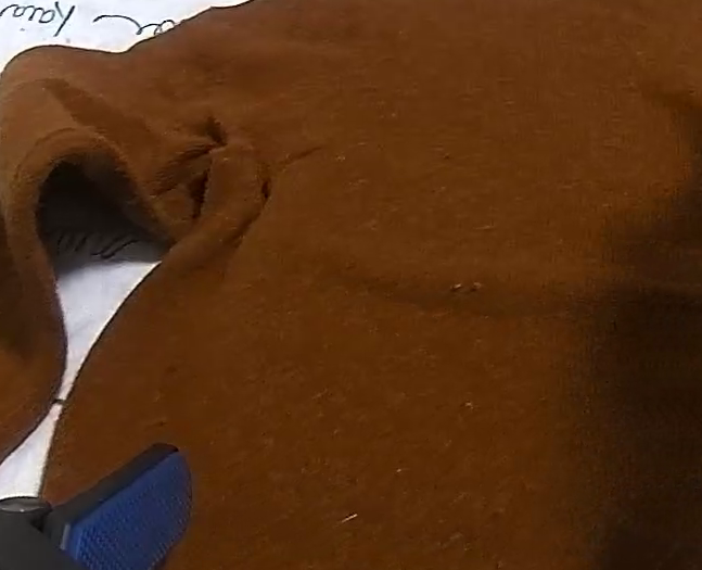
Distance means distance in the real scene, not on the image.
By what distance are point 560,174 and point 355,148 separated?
0.219ft

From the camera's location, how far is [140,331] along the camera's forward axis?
207 millimetres

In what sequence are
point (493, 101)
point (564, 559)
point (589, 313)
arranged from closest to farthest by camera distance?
1. point (564, 559)
2. point (589, 313)
3. point (493, 101)

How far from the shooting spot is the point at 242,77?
0.299 meters

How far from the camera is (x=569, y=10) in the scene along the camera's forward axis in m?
0.338

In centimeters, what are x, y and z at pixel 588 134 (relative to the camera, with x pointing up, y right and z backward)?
(5.2, 8.1, -26.6)

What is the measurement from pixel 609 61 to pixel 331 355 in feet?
0.606

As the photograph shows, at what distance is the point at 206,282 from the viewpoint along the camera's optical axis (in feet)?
0.713

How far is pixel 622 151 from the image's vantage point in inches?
10.21

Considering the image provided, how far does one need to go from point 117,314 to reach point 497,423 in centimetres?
10.3

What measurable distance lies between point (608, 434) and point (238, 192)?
0.126 meters

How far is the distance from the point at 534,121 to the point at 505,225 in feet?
0.191

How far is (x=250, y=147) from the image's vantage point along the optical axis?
257 millimetres

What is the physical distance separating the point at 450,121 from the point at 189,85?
100 mm

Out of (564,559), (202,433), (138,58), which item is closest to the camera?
(564,559)

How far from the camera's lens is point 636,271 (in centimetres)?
22.0

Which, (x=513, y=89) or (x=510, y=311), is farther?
(x=513, y=89)

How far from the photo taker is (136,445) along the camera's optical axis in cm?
18.3

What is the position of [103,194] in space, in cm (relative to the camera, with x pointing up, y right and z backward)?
(2.7, -7.7, -24.1)

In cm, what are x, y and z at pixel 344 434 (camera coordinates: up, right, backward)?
(-3.4, -0.2, -18.5)

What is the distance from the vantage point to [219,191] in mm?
241

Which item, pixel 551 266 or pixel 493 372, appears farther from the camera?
pixel 551 266

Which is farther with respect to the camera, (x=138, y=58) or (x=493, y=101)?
(x=138, y=58)
